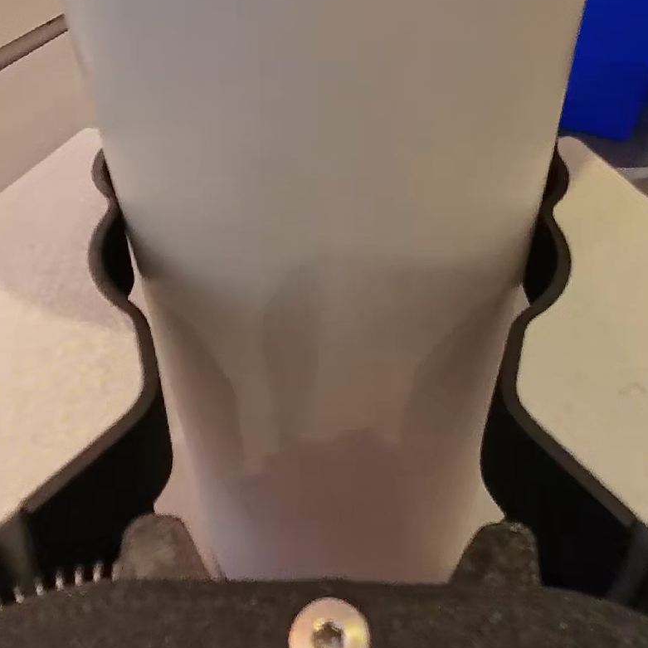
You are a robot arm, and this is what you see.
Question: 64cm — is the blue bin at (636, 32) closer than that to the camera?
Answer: yes

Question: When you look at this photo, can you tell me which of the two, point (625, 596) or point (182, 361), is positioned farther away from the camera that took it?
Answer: point (182, 361)

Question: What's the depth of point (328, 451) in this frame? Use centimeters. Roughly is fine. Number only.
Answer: 11

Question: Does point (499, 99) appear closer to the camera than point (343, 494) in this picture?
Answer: yes

